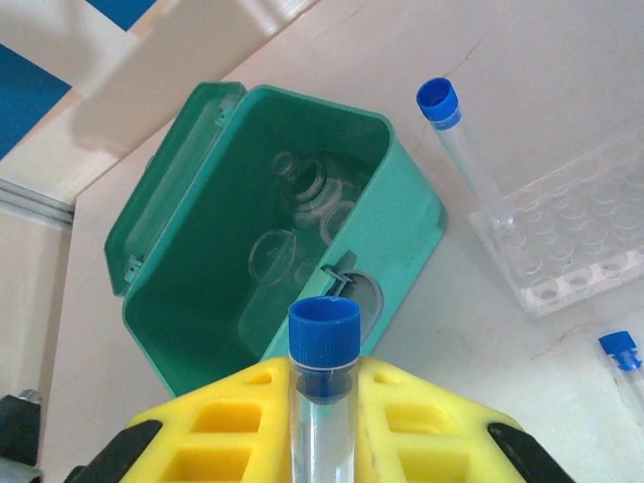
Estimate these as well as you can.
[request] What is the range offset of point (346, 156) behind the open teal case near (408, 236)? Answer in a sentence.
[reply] Point (346, 156) sits 6.4 centimeters further back.
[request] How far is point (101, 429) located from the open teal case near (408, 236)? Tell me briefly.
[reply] Looks like 45.6 centimeters.
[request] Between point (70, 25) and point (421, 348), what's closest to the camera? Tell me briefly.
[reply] Point (421, 348), by the look of it.
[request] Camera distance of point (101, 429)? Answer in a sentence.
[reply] The depth is 48.2 centimeters.
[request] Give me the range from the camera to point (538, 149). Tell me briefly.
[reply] Roughly 29.7 centimeters.
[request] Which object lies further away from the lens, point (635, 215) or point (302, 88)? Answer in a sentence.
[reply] Point (302, 88), it's more distant.
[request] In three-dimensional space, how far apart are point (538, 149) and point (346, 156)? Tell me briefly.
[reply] Roughly 14.8 centimeters.
